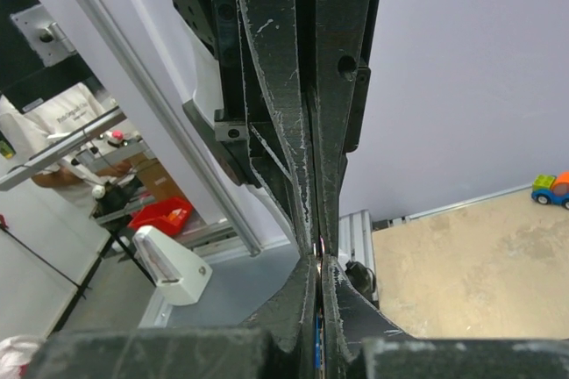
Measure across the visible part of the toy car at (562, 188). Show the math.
Real size: about 6.2 cm
Endpoints: (558, 205), (566, 172)
Size in the image = sqrt((566 - 558)^2 + (205 - 172)^2) = 34 px
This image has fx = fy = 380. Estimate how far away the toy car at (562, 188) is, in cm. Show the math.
Distance from the camera = focal length * real size / size in the image = 380 * 6.2 / 34 = 69.3 cm
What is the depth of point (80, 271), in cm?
279.3
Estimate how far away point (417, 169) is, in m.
0.844
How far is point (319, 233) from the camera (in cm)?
14.6
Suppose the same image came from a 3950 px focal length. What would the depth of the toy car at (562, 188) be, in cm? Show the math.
Distance from the camera = focal length * real size / size in the image = 3950 * 6.2 / 34 = 720.3 cm
